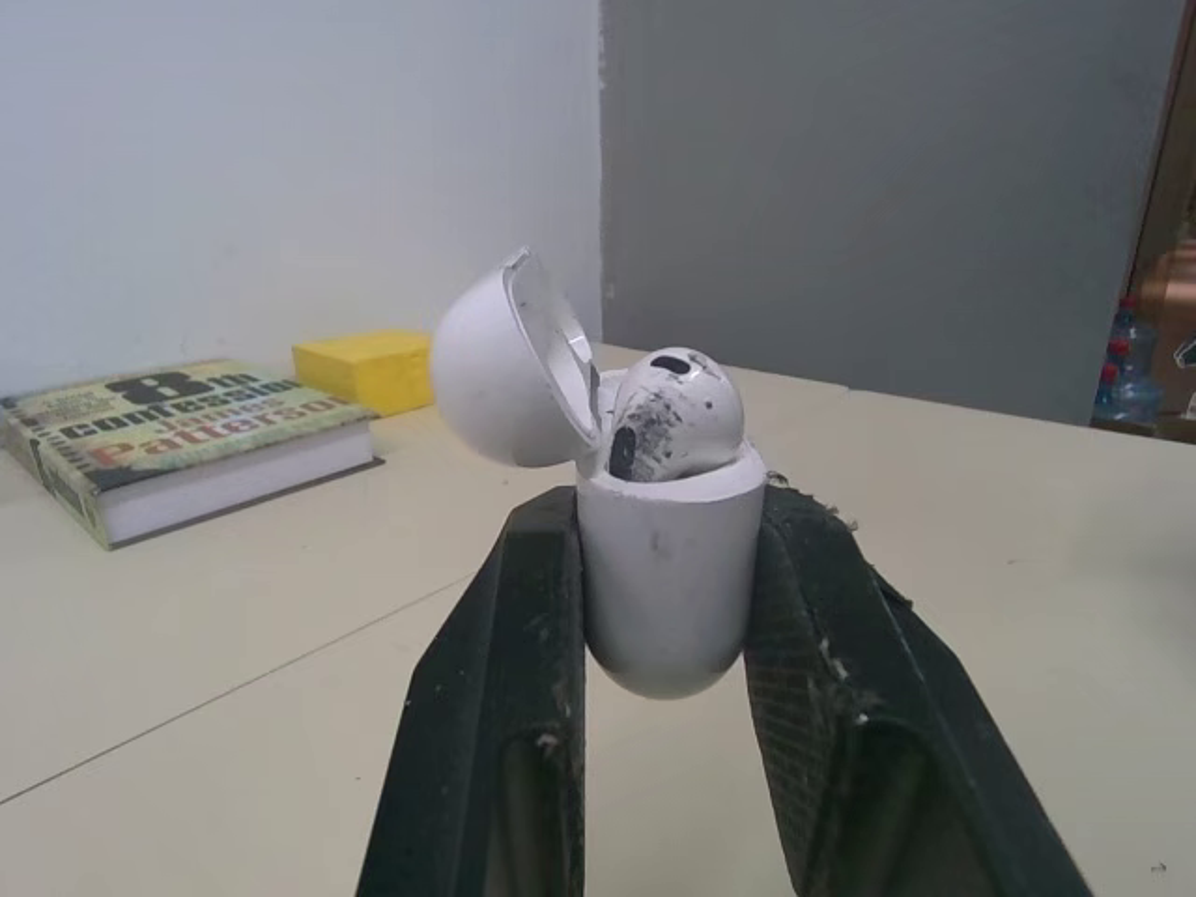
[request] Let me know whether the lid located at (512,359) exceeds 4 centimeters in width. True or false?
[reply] false
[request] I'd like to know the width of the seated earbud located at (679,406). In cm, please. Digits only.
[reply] 1.3
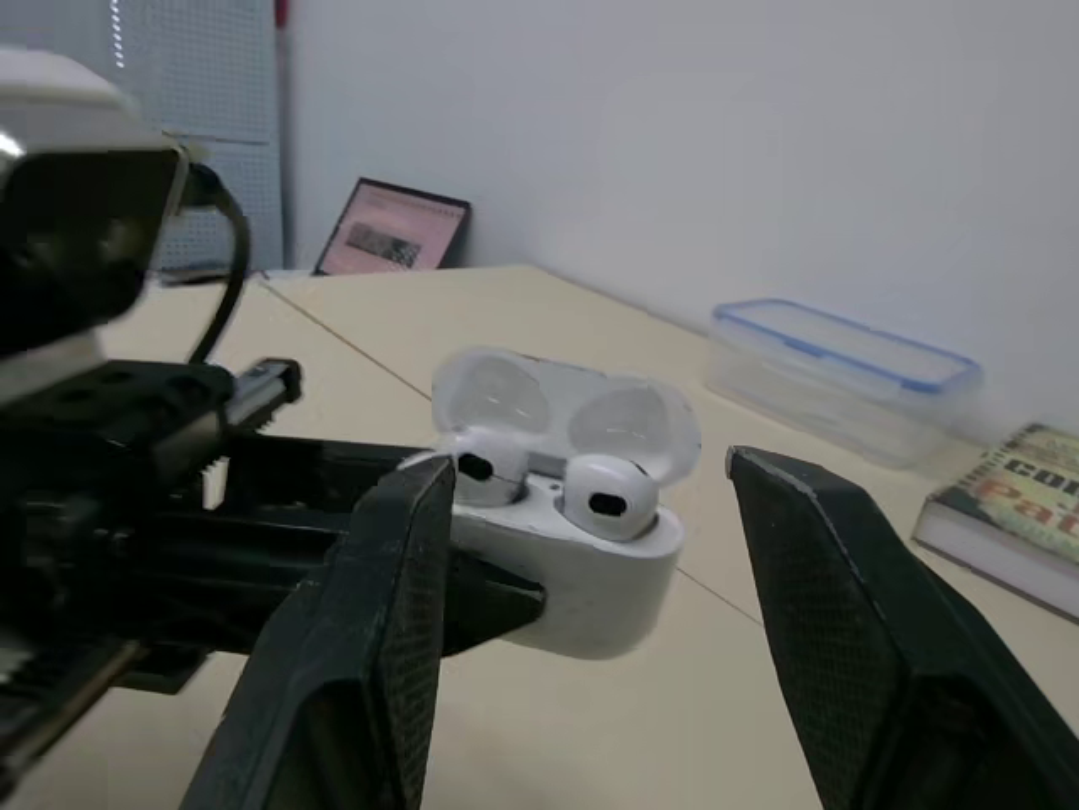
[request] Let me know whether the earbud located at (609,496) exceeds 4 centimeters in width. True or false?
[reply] false
